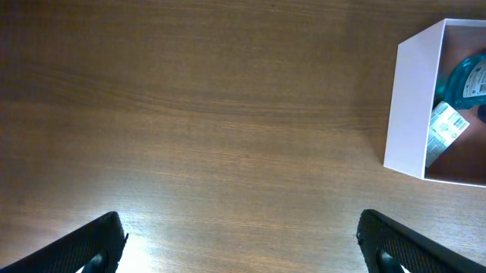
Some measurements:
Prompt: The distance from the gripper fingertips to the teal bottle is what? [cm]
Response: 39.9 centimeters

